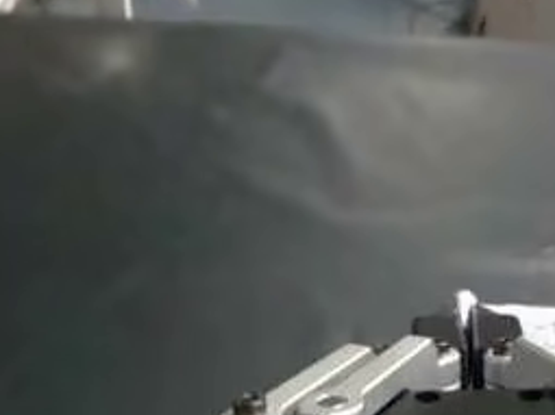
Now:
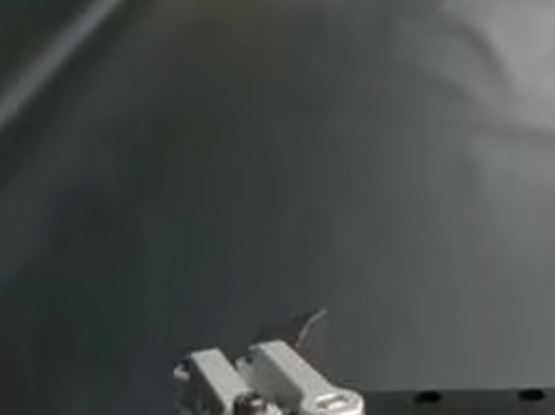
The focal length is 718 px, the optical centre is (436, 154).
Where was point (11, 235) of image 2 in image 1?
out of view
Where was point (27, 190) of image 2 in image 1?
out of view
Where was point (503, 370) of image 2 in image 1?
out of view
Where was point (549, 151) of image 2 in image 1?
[407, 270]
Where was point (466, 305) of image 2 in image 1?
out of view
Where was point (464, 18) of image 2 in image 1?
[294, 90]
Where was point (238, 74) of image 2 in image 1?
[0, 220]
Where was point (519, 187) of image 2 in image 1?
[373, 335]
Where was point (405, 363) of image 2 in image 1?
out of view
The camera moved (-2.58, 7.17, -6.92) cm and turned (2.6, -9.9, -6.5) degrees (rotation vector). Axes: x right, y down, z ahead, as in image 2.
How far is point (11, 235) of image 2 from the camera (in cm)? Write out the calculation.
Same point in image 1: out of view, so can't triangulate
Estimated depth ≈ 30.0 cm
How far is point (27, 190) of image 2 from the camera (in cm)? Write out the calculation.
Same point in image 1: out of view, so can't triangulate
Estimated depth ≈ 32.2 cm
